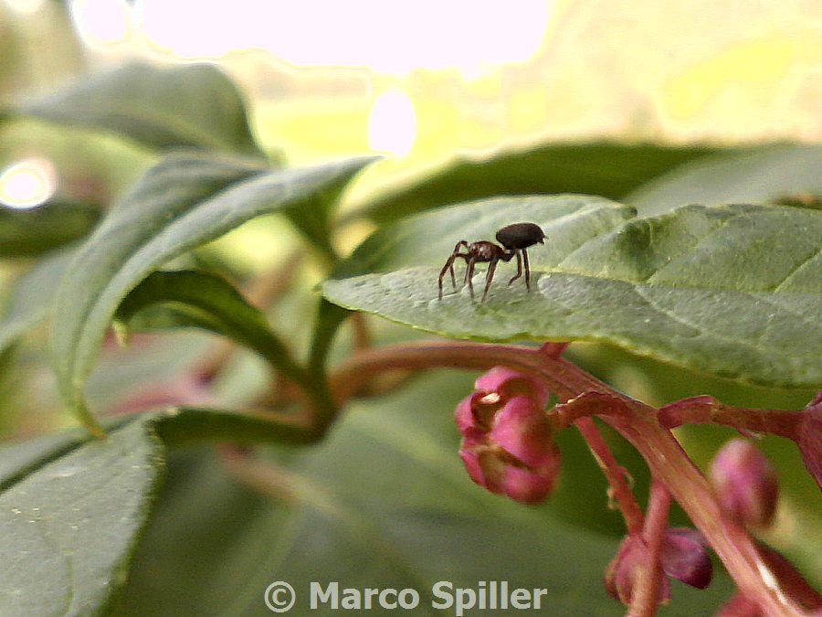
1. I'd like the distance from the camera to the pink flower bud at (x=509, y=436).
5.0 cm
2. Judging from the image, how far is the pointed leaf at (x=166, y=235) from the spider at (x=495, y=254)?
1.7 cm
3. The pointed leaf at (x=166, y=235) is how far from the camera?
5.8 cm
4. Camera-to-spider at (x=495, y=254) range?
5.5 cm
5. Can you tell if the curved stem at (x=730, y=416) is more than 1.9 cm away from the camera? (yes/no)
yes
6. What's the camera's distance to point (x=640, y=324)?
4.6 cm
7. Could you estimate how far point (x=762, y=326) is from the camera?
4.6 cm
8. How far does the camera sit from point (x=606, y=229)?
5.2 cm
